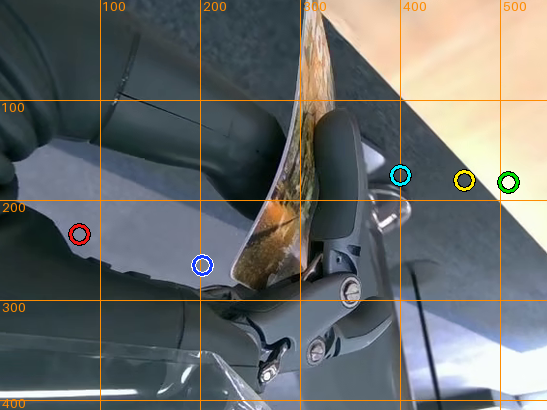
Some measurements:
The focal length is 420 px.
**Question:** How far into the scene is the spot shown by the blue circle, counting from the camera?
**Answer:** 2.05 m

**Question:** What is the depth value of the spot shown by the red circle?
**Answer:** 1.82 m

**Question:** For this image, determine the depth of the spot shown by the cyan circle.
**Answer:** 1.52 m

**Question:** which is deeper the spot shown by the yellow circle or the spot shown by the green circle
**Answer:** The spot shown by the yellow circle

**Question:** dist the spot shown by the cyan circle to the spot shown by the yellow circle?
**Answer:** 0.26 m

